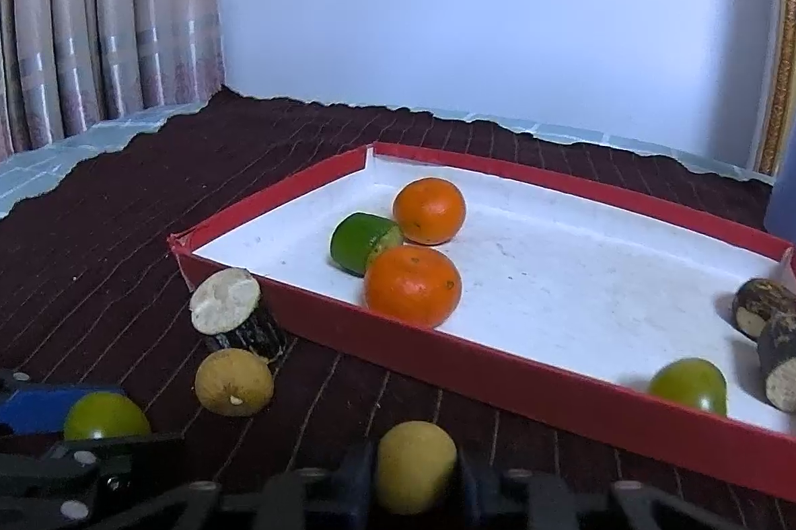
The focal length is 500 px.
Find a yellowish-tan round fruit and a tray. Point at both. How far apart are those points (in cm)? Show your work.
Yellowish-tan round fruit: at (416, 453), depth: about 13.0 cm
Tray: at (587, 283), depth: about 26.9 cm
Offset in the image plane: about 11.3 cm
Depth offset = 26.9 - 13.0 = 13.9 cm
Total distance = sqrt(offset in the image plane^2 + depth offset^2) = sqrt(11.3^2 + 13.9^2) = 17.9 cm
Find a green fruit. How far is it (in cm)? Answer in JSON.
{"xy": [696, 383], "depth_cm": 16.0}
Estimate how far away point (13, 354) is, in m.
0.214
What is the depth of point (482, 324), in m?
0.239
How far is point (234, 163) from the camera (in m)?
0.451
